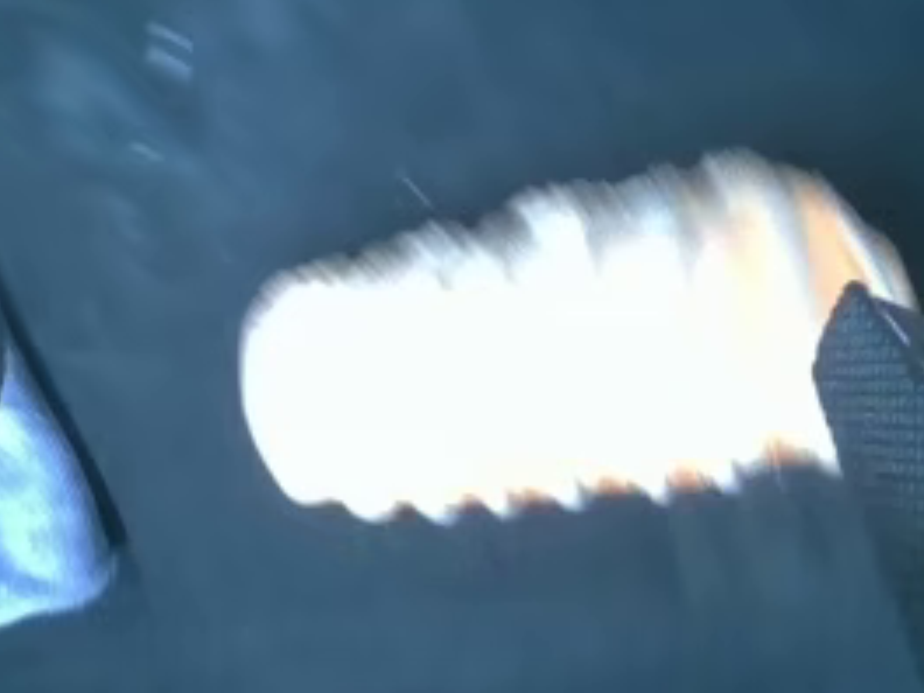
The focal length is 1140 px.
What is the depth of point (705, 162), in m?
0.236
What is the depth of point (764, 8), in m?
0.215
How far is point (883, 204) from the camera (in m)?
0.229
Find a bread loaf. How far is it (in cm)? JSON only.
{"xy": [561, 379], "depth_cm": 23.4}
